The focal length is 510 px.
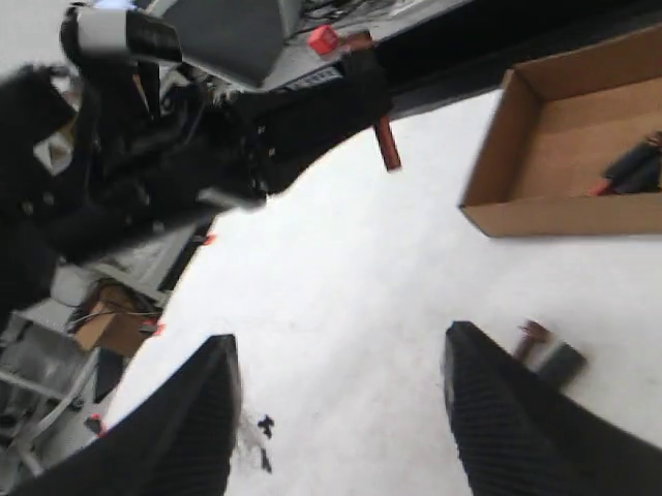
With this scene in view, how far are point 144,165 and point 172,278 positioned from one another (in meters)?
2.279

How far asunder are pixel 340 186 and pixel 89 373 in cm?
249.2

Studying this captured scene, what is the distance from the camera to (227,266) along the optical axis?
72.9 cm

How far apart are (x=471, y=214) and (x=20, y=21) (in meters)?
2.552

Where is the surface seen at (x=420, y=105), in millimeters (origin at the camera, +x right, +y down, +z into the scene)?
(104, -147, 626)

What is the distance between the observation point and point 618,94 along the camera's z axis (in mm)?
422

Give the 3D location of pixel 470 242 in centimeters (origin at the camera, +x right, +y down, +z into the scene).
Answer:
(11.8, 1.6, 44.5)

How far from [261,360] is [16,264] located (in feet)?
1.037

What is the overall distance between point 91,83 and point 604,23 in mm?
480

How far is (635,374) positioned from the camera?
0.300 metres

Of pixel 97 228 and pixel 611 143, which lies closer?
pixel 97 228

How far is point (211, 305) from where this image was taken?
0.696 meters

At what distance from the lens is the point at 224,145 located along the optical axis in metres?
0.294

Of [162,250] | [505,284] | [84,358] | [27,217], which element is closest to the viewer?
[27,217]

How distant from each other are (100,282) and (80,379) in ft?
2.130

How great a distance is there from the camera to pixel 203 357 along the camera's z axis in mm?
101

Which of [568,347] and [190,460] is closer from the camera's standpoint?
[190,460]

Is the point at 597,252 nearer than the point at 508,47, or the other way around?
the point at 597,252

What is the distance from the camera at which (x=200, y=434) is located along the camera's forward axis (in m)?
0.085

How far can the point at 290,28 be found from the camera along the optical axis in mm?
1167

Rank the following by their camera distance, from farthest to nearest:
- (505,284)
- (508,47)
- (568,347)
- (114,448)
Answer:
(508,47) → (505,284) → (568,347) → (114,448)

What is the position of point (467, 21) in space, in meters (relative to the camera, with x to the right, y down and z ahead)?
(0.148, -0.231, 0.576)

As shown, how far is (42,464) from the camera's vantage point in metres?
2.423
